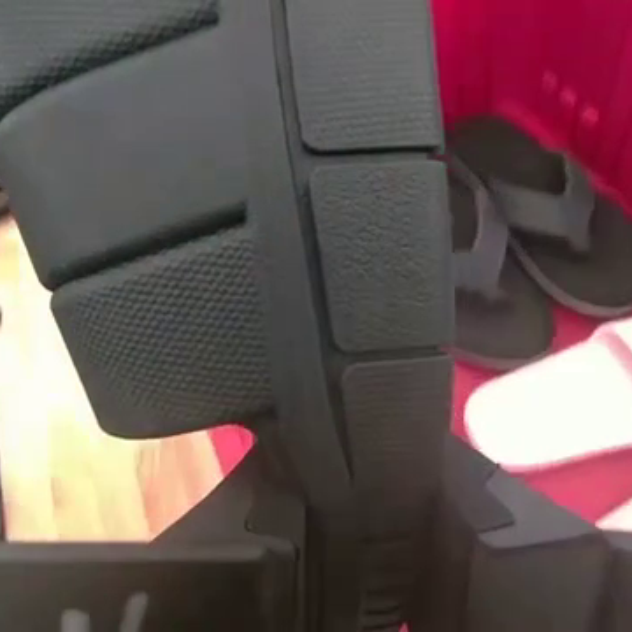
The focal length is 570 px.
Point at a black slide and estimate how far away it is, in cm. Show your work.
Position in the image: (578, 243)
Endpoints: (514, 252), (587, 179)
Apparent span = sqrt((587 - 514)^2 + (252 - 179)^2) = 103 px
True span: about 9.2 cm
Depth = focal length * true span / apparent span = 570 * 9.2 / 103 = 50.9 cm
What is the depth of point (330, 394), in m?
0.074
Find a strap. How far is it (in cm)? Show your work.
Position in the image: (543, 213)
Endpoints: (508, 224), (593, 198)
Apparent span = sqrt((593 - 508)^2 + (224 - 198)^2) = 89 px
True span: about 7.6 cm
Depth = focal length * true span / apparent span = 570 * 7.6 / 89 = 48.7 cm
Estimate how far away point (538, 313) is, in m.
0.510
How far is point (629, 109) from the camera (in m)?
0.496
